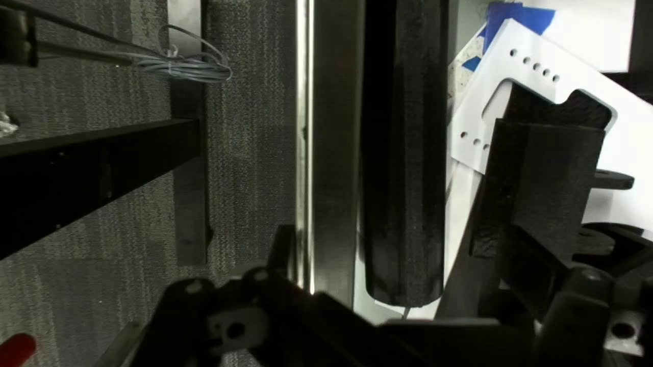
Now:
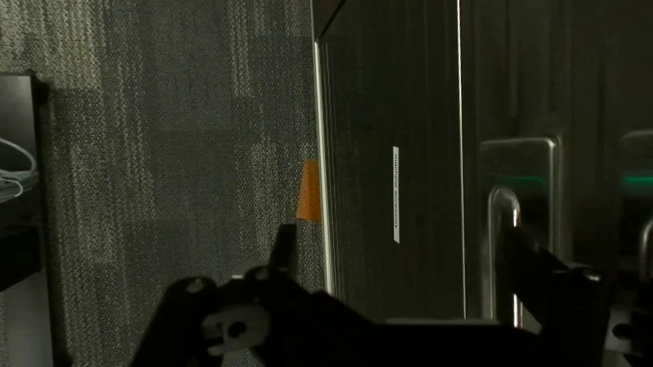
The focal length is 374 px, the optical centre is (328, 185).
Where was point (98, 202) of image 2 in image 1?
[240, 105]
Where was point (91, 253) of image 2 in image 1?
[231, 148]
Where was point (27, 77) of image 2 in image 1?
out of view
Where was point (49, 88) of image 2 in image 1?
[208, 1]
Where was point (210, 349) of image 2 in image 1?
on the gripper
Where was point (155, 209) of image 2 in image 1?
[284, 116]
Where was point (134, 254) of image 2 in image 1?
[265, 153]
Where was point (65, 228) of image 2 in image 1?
[213, 125]
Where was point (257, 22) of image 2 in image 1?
out of view
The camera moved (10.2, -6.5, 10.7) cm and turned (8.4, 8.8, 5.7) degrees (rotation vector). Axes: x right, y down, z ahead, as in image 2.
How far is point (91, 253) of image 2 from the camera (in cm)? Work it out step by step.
In image 1: (231, 148)
Lens distortion: small
Without the rotation = (231, 148) rotated by (-8.4, -8.8, -5.7) degrees = (166, 216)
Parallax in x = 166 - 91 = 75 px
Pixels from centre = 166 - 328 = -162 px
Depth = (focal length * move right - pixels from centre * move ahead) / parallax = (374 * 10.2 - (-162) * 10.7) / 75 = (3814.8 - (-1733.4)) / 75 = 5548.2 / 75 = 74.0 cm
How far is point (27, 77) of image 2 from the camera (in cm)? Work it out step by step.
In image 1: out of view, so can't triangulate
Estimated depth: about 66.1 cm
